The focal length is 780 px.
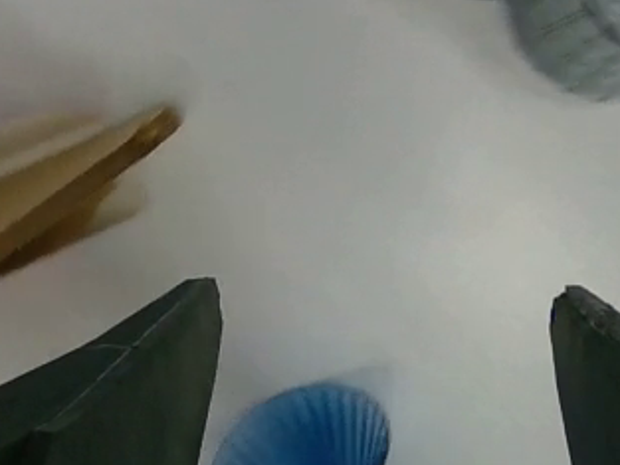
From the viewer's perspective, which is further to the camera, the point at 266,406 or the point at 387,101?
the point at 266,406

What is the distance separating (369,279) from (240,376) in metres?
0.09

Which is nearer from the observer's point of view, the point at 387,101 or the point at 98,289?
the point at 387,101

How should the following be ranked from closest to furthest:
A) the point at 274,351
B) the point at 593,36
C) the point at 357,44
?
1. the point at 593,36
2. the point at 357,44
3. the point at 274,351

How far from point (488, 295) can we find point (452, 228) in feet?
0.14

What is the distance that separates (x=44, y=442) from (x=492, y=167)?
0.35m

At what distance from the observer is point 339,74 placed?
399 mm

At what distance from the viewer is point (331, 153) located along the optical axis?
406mm

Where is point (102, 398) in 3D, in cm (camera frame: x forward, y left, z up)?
(9.4, 2.4, -2.0)

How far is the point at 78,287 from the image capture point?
43.2 centimetres

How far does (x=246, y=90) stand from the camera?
40.5cm

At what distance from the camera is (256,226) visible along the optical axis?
41.7 centimetres

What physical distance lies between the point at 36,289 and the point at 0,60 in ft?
0.41

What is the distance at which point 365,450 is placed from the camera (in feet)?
1.39

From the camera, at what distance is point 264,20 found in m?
0.40

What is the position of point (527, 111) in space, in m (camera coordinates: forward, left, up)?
(0.393, -0.113, 0.063)

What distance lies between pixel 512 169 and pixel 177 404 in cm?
30.8

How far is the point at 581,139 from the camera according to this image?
39.3cm

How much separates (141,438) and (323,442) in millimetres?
331

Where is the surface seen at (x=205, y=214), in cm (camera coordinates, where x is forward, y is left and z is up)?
(41.8, 5.5, 1.0)

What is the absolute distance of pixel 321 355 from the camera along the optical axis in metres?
0.43

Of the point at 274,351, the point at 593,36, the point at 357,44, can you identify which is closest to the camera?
the point at 593,36
